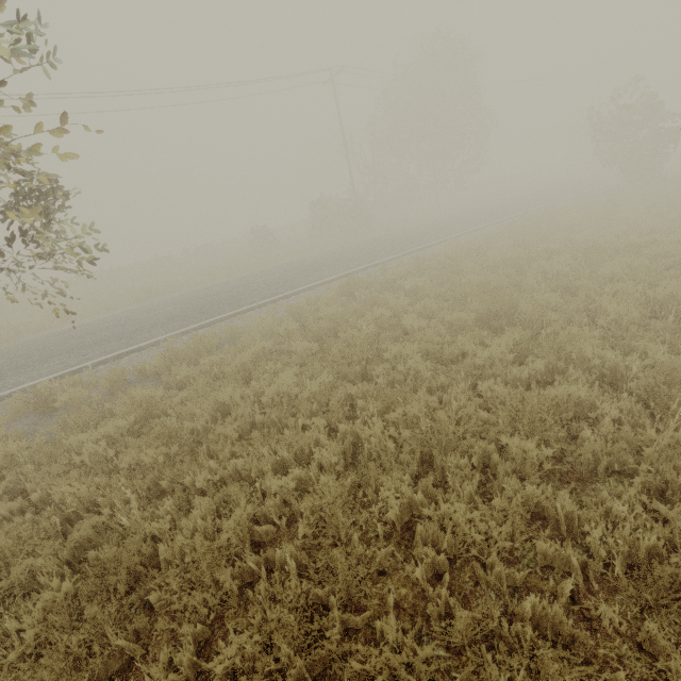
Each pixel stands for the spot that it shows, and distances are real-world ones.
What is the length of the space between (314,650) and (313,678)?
23 cm

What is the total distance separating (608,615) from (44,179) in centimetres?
624

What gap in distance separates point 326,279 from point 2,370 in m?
10.9

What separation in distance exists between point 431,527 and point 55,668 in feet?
10.0

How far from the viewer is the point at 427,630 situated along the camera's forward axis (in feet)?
9.07

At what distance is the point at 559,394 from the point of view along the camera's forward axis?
4445 mm

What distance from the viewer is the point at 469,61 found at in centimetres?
2838

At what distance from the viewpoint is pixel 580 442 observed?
160 inches

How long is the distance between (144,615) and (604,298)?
841cm

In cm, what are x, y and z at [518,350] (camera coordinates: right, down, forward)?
(308, 17, 588)

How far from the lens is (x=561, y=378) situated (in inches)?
199

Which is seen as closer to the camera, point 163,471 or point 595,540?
point 595,540

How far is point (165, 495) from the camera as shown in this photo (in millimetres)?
4773

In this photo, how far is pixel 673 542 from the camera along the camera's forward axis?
282cm

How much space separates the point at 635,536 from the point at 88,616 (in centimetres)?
469

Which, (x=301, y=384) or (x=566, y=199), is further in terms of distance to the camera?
(x=566, y=199)

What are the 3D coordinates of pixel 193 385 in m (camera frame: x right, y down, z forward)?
(-3.09, 0.95, 7.15)

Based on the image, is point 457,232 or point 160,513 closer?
point 160,513

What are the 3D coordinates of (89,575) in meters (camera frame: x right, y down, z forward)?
(-2.82, 2.64, 3.83)

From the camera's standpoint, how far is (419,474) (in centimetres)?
426

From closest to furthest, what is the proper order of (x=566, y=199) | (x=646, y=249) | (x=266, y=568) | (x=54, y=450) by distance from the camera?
(x=266, y=568) < (x=54, y=450) < (x=646, y=249) < (x=566, y=199)

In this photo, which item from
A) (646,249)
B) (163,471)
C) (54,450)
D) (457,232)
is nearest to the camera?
(163,471)

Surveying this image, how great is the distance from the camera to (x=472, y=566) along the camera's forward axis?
3.15m
